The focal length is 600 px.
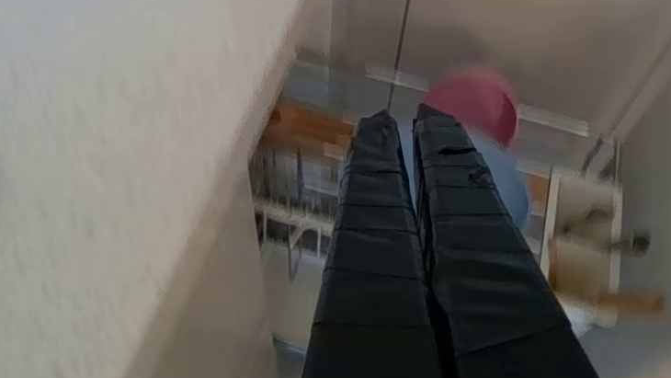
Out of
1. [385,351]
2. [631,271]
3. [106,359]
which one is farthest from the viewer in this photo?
[631,271]

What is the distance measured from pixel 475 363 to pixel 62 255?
25.8cm

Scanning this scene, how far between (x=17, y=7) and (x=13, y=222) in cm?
14.5

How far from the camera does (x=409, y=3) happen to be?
0.747m

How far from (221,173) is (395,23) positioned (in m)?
0.532

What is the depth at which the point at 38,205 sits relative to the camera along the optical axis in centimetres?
29.7

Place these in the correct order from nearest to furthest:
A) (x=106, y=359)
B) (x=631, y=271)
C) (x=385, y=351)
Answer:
(x=385, y=351) → (x=106, y=359) → (x=631, y=271)

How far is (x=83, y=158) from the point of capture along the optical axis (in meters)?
0.311

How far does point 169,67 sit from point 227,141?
0.063m

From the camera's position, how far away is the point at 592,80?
76.7 centimetres

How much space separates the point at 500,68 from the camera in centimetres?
79.6

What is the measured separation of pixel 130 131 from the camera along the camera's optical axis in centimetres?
31.8

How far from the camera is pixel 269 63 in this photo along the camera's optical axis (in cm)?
34.4

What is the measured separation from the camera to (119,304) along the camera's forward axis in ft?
0.901

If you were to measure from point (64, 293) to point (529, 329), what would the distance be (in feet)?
0.821

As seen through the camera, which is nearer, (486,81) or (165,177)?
(165,177)

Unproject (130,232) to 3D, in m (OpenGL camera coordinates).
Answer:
(-0.099, -0.021, -0.293)

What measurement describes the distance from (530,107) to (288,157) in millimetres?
369

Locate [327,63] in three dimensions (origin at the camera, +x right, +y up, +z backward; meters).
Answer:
(-0.010, 0.163, -0.772)

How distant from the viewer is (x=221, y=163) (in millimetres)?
308

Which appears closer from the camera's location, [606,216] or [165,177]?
[165,177]

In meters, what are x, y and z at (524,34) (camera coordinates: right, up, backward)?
(0.236, 0.194, -0.736)

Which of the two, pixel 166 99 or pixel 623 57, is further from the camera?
pixel 623 57
